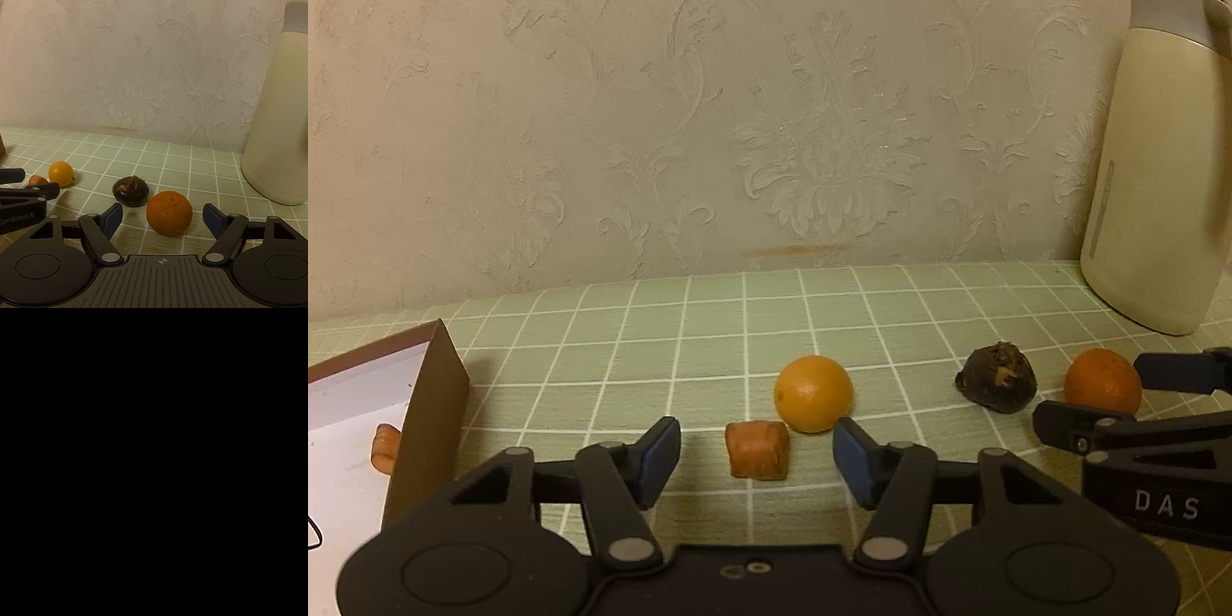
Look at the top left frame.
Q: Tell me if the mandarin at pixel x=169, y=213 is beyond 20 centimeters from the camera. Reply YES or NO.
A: NO
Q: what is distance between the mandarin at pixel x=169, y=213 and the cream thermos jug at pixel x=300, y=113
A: Best guess: 16.7 centimeters.
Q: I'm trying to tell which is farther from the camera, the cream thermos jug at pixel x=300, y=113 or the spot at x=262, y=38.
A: The spot at x=262, y=38 is the more distant one.
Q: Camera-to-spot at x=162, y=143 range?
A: Depth: 30.4 centimeters.
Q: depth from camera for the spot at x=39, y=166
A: Roughly 24.0 centimeters.
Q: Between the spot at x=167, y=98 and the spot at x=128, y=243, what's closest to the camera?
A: The closer one is the spot at x=128, y=243.
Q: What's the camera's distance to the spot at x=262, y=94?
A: Depth: 19.7 centimeters.
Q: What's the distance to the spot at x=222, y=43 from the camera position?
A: It's 22.6 centimeters away.
